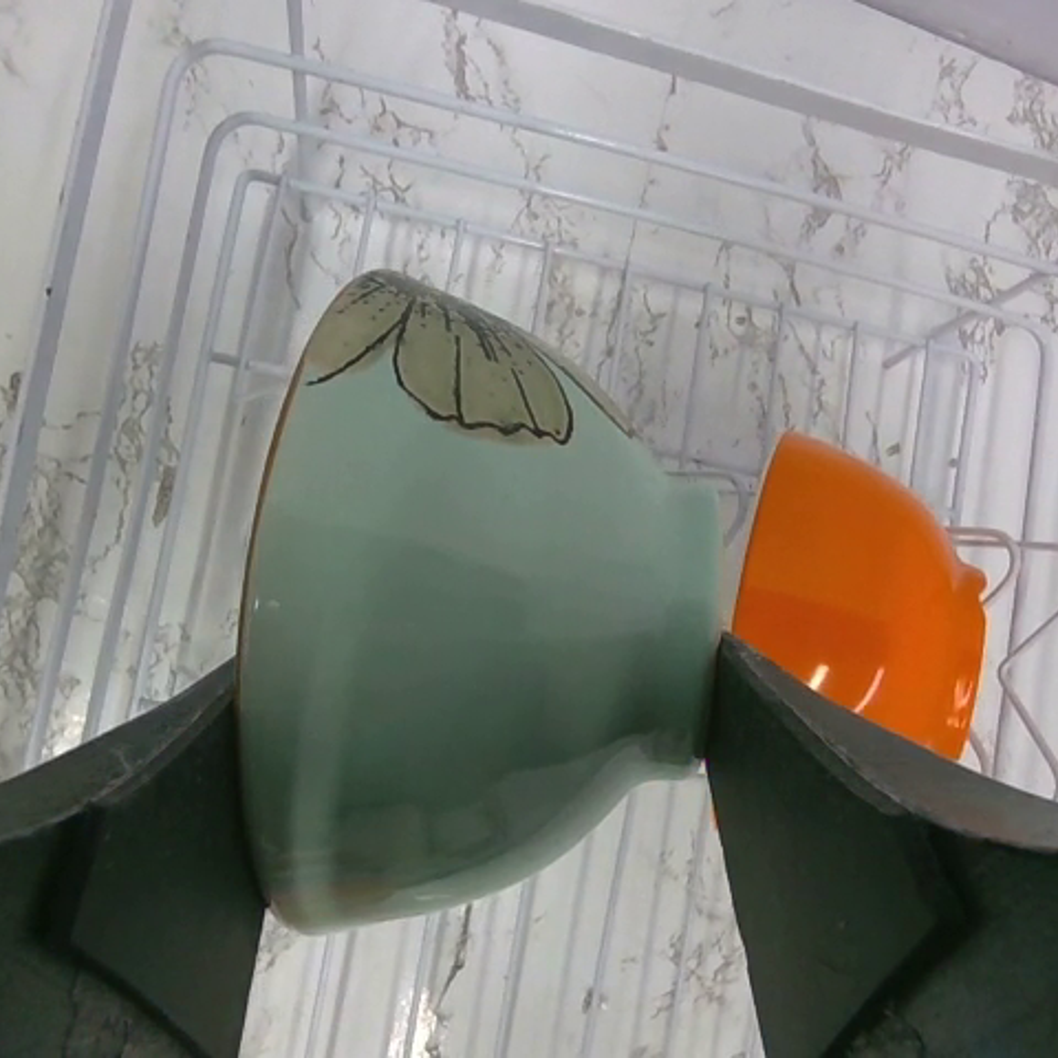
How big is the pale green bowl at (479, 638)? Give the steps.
Real span: about 8.5 cm
Edge pixels: (431, 909), (528, 336)
Span in pixels = sqrt((528 - 431)^2 + (909 - 336)^2) = 581 px
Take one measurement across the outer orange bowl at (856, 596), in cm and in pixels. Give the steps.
Real span: about 6.3 cm
Edge pixels: (752, 534), (981, 648)
Span in pixels = sqrt((981 - 752)^2 + (648 - 534)^2) = 256 px
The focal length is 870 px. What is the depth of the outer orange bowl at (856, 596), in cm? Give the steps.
Distance from the camera = focal length * real span / span in pixels = 870 * 6.3 / 256 = 21.4 cm
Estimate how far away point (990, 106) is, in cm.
35.8
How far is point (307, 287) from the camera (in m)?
0.301
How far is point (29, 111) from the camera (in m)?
0.287
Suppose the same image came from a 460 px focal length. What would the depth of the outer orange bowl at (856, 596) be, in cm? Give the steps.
Distance from the camera = focal length * real span / span in pixels = 460 * 6.3 / 256 = 11.3 cm
